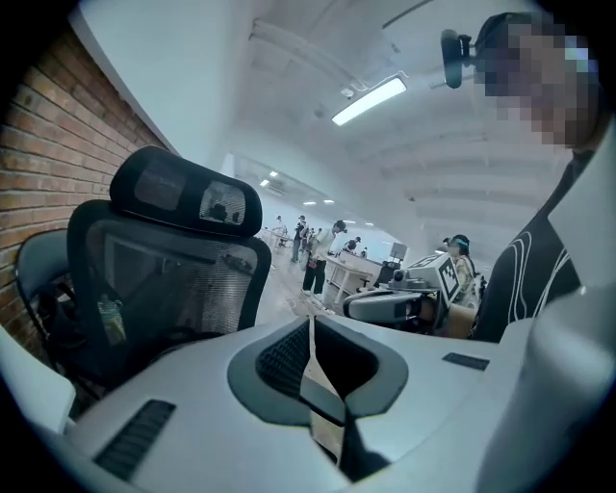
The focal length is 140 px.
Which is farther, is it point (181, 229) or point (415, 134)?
point (415, 134)

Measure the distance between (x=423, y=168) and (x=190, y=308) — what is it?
3936 mm

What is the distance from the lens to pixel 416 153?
7.120ft

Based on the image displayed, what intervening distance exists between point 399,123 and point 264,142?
7.914ft

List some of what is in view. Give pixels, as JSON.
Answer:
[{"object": "dark strap", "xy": [353, 460]}, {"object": "black chair", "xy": [163, 280]}]

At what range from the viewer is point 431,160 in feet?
6.885

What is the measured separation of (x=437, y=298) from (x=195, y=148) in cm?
216.7

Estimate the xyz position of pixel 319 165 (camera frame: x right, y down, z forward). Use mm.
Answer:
(228, -1727, 2884)

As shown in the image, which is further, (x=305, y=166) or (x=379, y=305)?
(x=305, y=166)

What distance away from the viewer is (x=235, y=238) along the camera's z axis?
0.383 metres

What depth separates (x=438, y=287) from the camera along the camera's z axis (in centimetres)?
14.5

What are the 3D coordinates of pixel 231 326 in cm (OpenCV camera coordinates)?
(-23.0, 24.4, 37.2)

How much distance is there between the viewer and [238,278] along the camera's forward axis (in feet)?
1.307

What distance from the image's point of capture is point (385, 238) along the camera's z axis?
4236mm

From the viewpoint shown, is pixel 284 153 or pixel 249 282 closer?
pixel 249 282

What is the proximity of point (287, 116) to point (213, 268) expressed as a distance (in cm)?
320.7

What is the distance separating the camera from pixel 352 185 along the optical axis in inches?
131.85

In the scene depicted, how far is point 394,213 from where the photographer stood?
3899 mm
